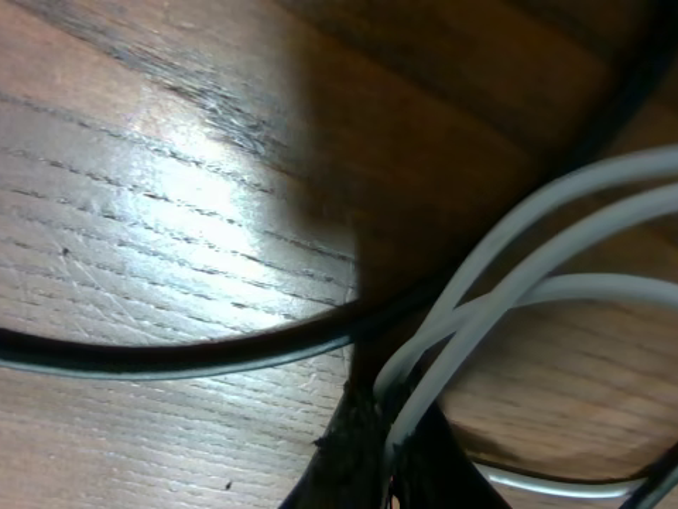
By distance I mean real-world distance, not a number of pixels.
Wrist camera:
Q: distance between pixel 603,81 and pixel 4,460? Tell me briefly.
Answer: About 15 cm apart.
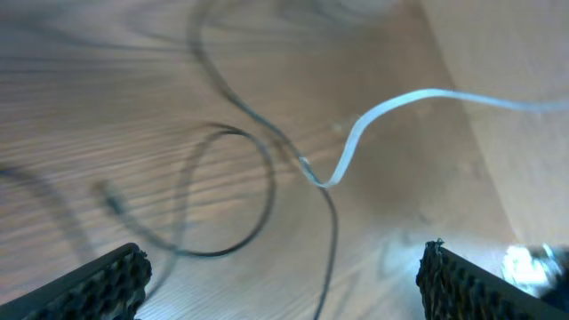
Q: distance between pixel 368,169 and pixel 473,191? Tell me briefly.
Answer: About 41 cm apart.
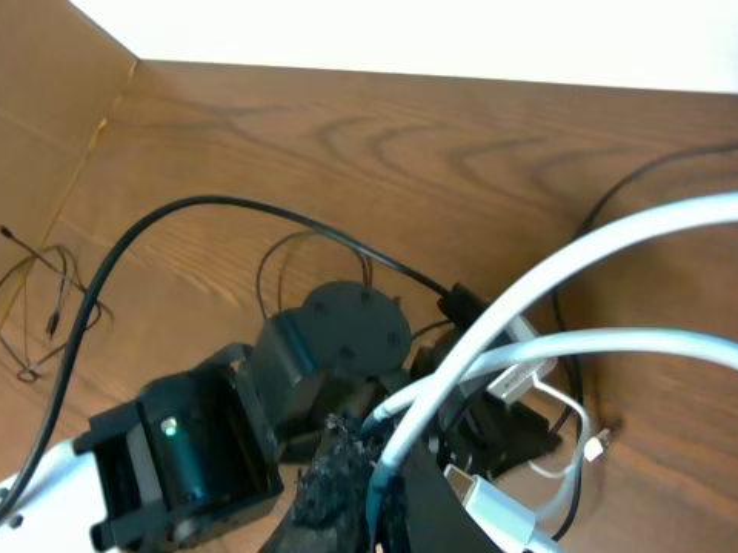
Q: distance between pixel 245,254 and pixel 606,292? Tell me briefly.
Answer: About 43 cm apart.
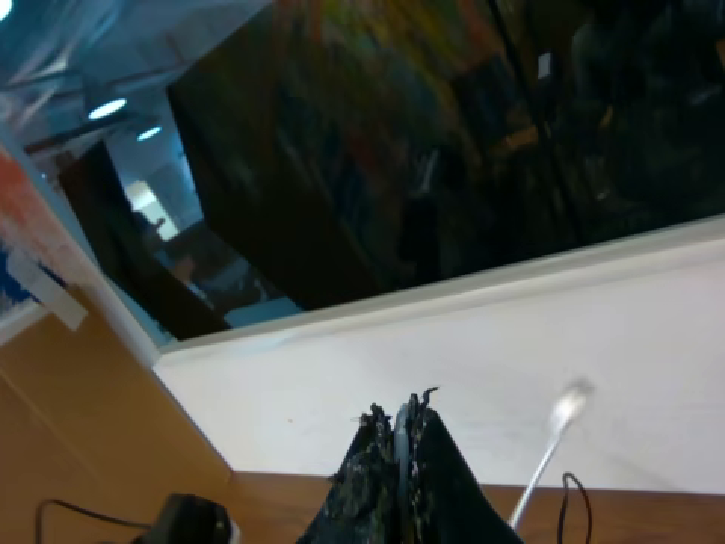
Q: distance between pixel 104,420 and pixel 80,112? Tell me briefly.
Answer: About 64 cm apart.
